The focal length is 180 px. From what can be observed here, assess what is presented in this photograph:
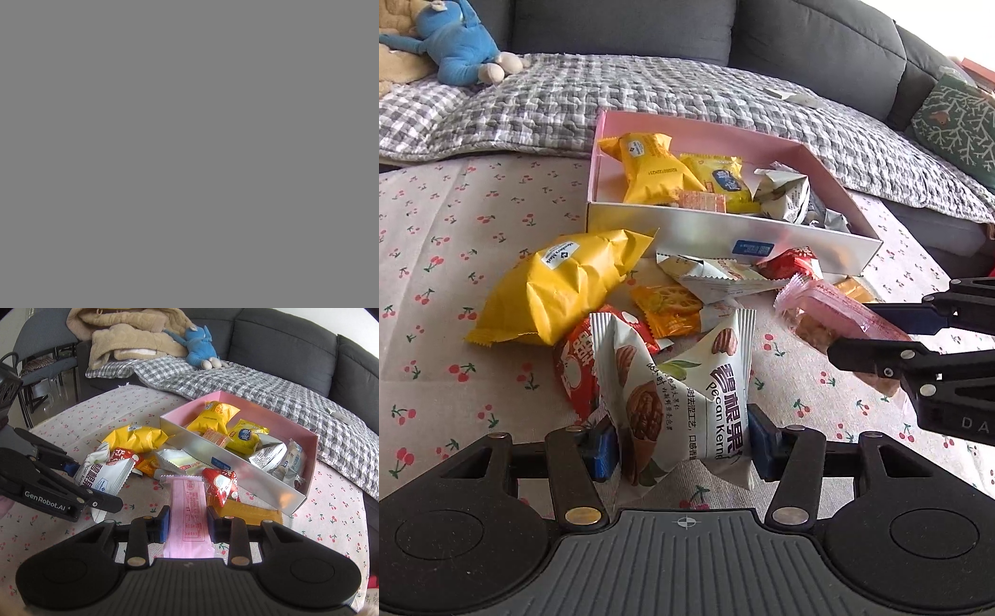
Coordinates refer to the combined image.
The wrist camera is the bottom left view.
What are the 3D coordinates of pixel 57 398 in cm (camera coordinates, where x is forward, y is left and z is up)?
(161.7, 161.4, 87.9)

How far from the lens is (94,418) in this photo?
1.229 ft

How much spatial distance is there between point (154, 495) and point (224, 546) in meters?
0.106

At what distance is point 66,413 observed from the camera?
0.389 metres

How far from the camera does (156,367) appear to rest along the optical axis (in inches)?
21.70

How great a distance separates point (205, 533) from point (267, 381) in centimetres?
66.2

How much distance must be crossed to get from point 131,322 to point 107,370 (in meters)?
0.327

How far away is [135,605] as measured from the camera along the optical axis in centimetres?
3.6

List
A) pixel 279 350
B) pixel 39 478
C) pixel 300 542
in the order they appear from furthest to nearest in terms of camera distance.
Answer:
pixel 279 350
pixel 39 478
pixel 300 542

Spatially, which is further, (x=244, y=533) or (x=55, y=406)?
(x=55, y=406)

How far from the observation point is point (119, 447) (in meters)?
0.239

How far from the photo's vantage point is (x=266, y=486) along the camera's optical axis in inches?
8.40

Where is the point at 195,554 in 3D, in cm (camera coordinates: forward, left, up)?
(10.8, -0.5, -5.7)

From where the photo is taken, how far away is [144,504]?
208 millimetres

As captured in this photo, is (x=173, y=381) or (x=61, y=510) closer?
(x=61, y=510)

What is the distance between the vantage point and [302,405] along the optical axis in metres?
0.356

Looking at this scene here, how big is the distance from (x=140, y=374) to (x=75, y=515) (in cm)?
55.4
